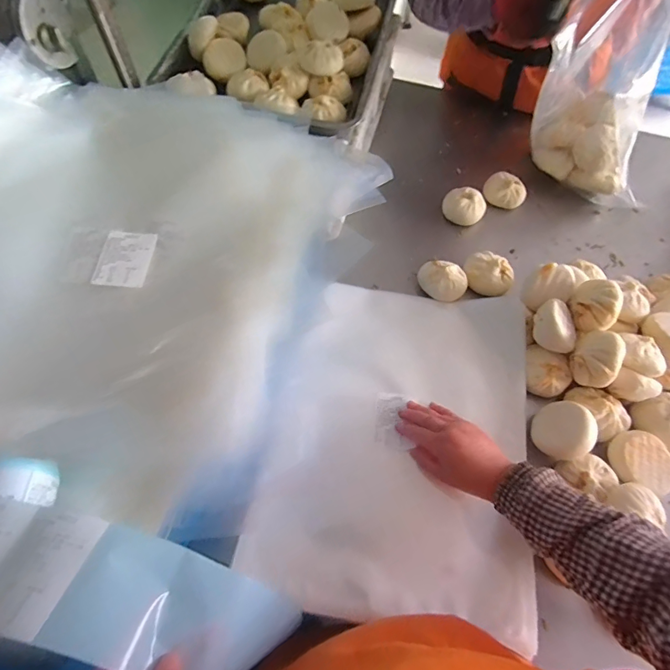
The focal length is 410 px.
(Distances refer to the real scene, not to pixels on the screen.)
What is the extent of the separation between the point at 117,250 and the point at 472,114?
2.814 feet

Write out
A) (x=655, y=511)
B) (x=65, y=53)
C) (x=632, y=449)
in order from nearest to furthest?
(x=655, y=511)
(x=632, y=449)
(x=65, y=53)

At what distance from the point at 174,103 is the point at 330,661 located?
741mm

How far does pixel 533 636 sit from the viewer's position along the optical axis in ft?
1.474

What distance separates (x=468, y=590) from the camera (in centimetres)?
47.5

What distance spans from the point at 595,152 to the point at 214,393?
0.777 m

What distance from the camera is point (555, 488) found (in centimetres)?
42.8

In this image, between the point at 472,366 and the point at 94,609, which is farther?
the point at 472,366

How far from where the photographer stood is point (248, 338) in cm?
49.1

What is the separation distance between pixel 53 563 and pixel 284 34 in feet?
3.039

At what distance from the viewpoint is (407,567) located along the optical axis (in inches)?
19.13

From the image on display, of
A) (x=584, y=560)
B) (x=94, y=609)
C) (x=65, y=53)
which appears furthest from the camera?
(x=65, y=53)

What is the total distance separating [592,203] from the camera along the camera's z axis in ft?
2.679

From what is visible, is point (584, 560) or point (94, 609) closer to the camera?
point (94, 609)

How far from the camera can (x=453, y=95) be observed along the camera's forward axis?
3.129 ft

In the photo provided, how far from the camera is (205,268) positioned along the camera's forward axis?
19.96 inches

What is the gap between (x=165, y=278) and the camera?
0.499m

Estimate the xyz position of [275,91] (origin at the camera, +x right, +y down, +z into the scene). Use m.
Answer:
(-0.107, -0.444, 0.740)

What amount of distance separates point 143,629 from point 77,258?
0.408 meters

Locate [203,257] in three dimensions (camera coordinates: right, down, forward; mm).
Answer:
(-165, -98, 511)

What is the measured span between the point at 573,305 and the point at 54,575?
2.179ft

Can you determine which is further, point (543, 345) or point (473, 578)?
point (543, 345)

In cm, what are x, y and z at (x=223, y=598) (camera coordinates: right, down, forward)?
(-8.7, 20.4, 31.5)
